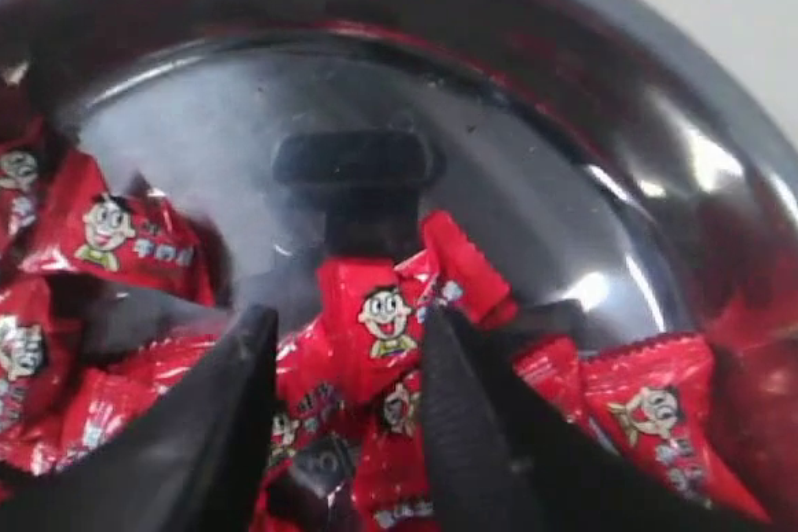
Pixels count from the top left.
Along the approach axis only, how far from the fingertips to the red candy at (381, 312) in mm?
25 millimetres along the approach axis.
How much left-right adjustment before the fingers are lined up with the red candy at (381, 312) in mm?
Around 6 millimetres right.
